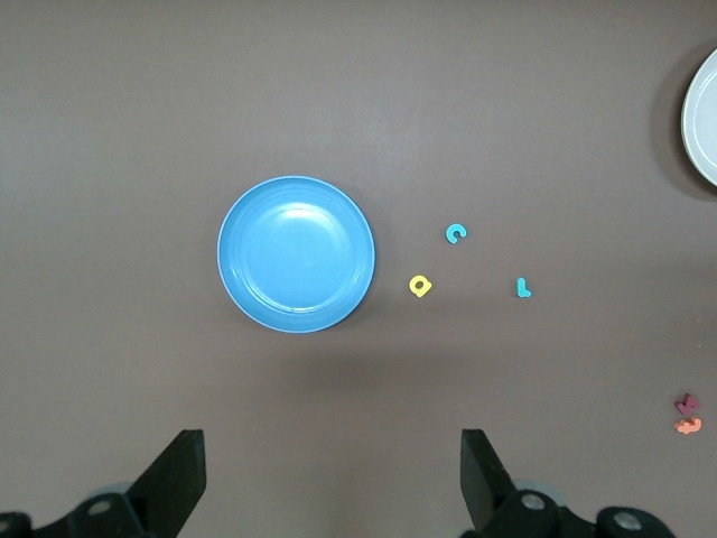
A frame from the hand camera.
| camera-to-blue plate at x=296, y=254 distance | 56 cm |
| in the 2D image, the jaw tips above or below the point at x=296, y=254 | Below |
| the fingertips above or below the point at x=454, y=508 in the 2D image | Above |
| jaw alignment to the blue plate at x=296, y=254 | Left by 7 cm; up by 5 cm |
